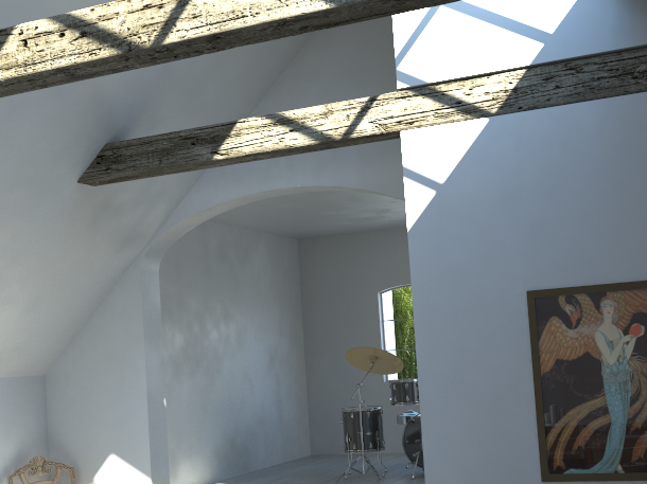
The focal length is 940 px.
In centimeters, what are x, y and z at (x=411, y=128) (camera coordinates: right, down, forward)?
(51, -66, 555)

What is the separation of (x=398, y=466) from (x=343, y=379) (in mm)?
2107

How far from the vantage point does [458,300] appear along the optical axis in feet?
17.4

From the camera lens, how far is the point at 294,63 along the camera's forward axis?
7326mm

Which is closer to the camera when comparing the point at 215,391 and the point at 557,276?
the point at 557,276

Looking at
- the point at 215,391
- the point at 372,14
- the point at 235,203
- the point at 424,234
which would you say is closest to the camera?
the point at 372,14

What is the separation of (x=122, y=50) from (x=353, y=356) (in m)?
6.19

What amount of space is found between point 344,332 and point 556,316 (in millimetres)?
7567

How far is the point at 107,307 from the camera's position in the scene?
7850 mm

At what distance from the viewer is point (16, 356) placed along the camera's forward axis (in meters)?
7.52

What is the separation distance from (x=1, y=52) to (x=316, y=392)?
8.95m

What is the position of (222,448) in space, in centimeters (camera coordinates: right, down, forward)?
(-114, 233, 1052)

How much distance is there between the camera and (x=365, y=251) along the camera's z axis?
41.1ft

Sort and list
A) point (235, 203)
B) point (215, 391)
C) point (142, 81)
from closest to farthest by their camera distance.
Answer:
point (142, 81), point (235, 203), point (215, 391)

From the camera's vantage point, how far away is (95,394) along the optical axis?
7.82m

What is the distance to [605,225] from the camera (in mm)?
5018

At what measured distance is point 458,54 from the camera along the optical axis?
17.9ft

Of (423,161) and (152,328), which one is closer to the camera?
(423,161)

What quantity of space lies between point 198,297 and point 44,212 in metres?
4.08

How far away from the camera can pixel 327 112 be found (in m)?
5.78

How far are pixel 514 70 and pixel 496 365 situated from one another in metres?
1.68

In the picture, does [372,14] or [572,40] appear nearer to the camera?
[372,14]

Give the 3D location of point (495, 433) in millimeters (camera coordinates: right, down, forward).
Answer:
(959, 1068, 5156)
